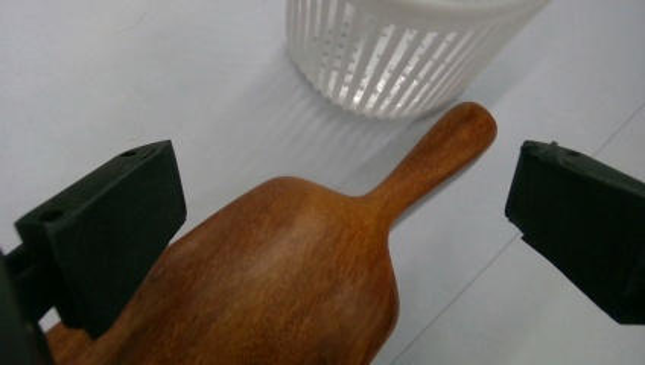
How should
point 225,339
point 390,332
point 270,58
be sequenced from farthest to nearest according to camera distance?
point 270,58 → point 390,332 → point 225,339

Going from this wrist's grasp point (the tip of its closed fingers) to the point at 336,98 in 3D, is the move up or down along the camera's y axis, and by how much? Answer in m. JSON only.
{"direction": "up", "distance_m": 0.039}

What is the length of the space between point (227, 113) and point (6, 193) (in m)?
0.106

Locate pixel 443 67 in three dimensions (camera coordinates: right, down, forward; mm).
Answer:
(49, -47, 134)

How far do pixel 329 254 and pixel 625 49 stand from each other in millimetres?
263

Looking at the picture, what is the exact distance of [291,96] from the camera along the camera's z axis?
184mm

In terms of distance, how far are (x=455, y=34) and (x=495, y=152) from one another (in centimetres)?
10.6

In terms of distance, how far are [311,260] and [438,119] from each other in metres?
0.122

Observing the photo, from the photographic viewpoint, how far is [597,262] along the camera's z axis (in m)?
0.067

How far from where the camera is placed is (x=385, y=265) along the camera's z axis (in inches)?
5.24

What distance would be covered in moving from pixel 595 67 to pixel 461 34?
179 mm

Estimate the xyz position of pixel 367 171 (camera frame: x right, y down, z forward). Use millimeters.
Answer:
(24, -6, 179)

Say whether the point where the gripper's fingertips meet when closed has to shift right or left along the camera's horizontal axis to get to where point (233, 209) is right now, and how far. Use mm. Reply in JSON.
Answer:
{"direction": "left", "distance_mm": 39}

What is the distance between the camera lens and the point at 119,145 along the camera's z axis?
0.164 m

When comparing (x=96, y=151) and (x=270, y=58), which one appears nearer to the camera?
(x=96, y=151)

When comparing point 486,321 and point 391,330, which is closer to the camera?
point 391,330

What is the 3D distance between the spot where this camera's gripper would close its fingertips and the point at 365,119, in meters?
0.088

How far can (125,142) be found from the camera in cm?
16.4

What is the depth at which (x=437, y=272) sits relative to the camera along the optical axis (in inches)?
6.68

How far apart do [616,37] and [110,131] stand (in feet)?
1.083

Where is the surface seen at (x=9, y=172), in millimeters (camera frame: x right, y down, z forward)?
(-146, -5, 153)

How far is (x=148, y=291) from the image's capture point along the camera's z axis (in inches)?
4.21

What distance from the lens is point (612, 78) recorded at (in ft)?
0.726

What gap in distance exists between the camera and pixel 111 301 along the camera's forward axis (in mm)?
65

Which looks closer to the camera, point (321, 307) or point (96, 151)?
point (321, 307)

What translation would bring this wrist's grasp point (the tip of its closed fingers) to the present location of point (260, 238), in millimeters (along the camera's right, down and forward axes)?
(-27, 25, 13)

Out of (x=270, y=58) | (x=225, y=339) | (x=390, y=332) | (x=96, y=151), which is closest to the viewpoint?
(x=225, y=339)
